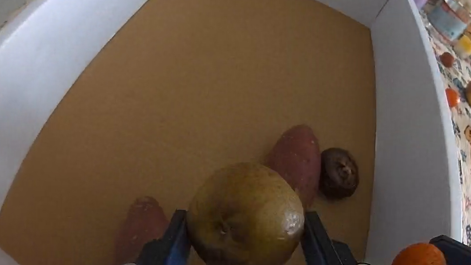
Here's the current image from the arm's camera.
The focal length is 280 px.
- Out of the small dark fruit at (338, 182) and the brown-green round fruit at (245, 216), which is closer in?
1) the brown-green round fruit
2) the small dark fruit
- 1
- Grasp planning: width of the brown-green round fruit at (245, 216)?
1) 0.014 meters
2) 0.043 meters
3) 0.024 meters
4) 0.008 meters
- 2
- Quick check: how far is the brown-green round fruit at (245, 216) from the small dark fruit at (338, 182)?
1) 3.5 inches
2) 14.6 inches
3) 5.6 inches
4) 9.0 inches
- 3
